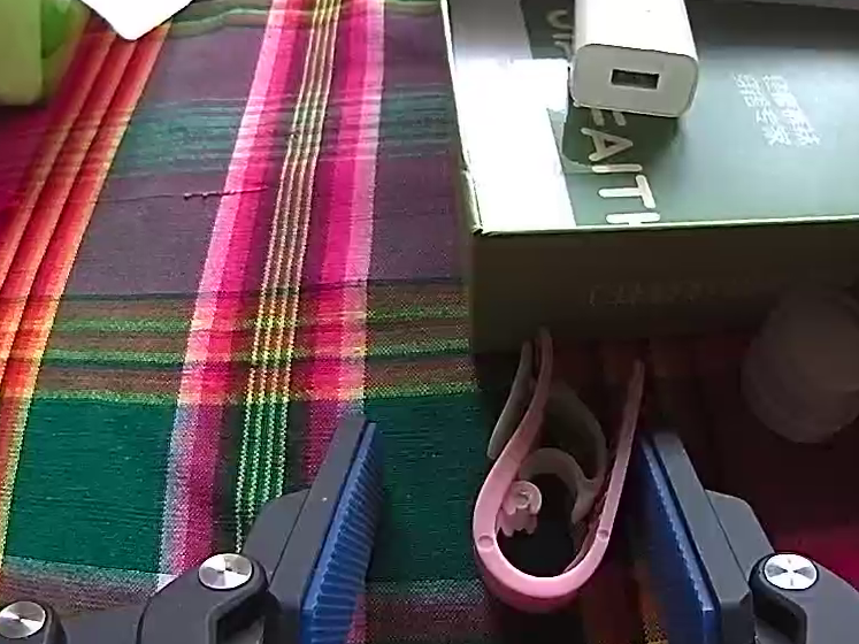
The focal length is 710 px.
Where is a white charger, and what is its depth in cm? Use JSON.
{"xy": [633, 46], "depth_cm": 17.1}
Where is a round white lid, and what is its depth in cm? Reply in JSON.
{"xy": [813, 376], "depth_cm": 11.9}
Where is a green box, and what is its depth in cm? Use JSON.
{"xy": [835, 265], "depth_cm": 12.6}
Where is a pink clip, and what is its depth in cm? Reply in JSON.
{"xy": [555, 489], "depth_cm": 12.1}
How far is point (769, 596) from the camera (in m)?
0.073
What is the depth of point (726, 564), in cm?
7.9
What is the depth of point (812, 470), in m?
0.125
